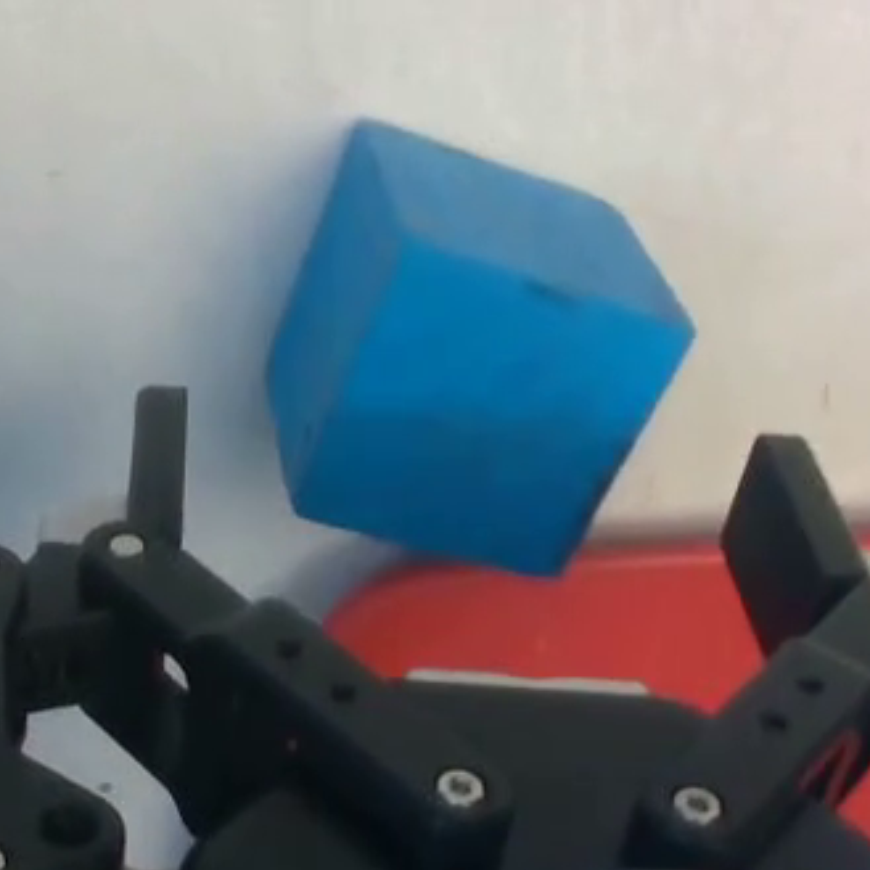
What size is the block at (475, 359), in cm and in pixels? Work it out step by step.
Real span ≈ 6.7 cm
Opposite edges: (410, 548), (538, 178)
Span in pixels = √((538 - 410)² + (548 - 178)²) = 392 px
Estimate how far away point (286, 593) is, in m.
0.329
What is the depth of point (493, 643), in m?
0.337
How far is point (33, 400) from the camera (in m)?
0.299
